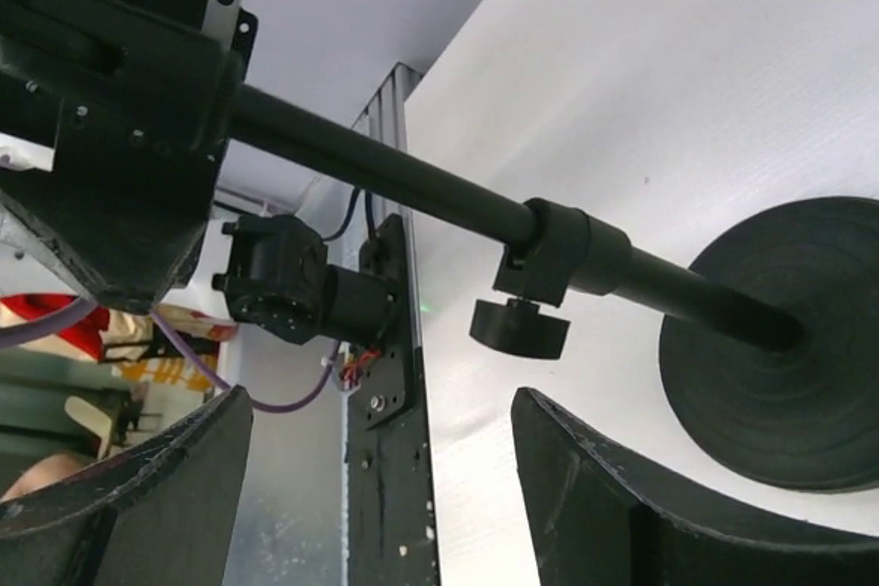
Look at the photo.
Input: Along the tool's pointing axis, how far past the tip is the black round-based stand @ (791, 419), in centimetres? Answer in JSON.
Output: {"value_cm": 3.0}
